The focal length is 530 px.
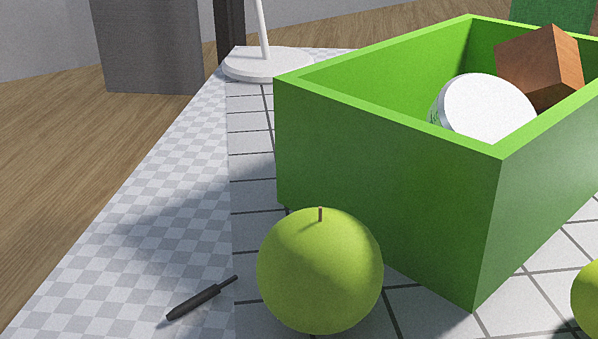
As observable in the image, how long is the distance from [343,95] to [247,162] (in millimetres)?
190

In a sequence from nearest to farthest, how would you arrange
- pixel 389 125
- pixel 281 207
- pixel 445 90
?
pixel 389 125 < pixel 445 90 < pixel 281 207

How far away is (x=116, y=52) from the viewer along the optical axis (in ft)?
8.584

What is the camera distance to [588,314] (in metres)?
0.323

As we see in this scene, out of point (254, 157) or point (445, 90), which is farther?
point (254, 157)

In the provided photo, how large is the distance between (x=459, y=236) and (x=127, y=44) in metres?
2.513

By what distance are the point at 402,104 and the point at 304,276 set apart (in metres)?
0.299

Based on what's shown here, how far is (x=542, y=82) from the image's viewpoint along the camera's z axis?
1.467 feet

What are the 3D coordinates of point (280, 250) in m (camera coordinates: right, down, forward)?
(-0.011, 0.049, 0.321)

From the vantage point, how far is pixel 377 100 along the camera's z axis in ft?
1.716

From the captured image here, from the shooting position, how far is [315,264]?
0.309 m

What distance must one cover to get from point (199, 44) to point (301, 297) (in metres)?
2.491

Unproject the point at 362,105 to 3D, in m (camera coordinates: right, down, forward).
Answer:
(0.045, -0.045, 0.379)

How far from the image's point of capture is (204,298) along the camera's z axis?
0.373m

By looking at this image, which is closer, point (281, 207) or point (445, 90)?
point (445, 90)

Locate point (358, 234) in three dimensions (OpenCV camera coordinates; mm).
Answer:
(37, 40, 328)

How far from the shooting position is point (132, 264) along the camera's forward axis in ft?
1.367

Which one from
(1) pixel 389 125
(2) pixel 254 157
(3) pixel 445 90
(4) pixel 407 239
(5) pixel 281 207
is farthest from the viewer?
(2) pixel 254 157

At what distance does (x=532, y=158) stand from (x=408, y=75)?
227 mm

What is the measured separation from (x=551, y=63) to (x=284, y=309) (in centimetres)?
30.5

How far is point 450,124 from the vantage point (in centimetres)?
40.9

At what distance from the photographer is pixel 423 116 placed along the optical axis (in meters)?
0.596
